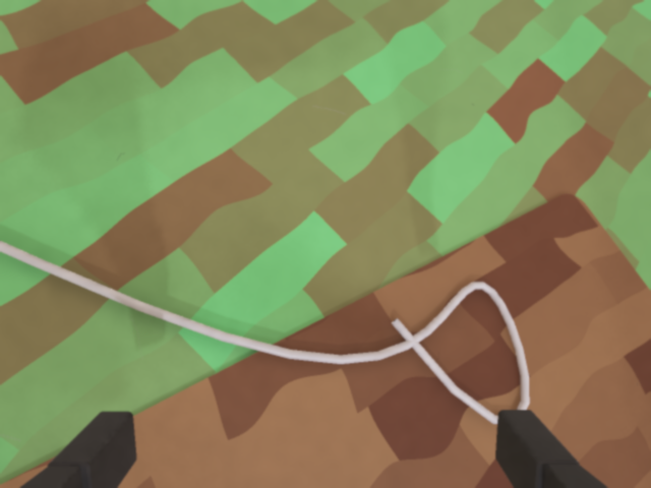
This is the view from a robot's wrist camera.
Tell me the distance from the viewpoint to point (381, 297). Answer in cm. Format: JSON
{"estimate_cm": 18.2}
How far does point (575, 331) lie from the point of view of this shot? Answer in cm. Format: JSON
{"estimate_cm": 20.1}
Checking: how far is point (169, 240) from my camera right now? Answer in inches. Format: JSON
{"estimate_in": 6.7}
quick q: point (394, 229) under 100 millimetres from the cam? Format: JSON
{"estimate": false}
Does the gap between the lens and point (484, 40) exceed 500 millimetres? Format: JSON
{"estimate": false}
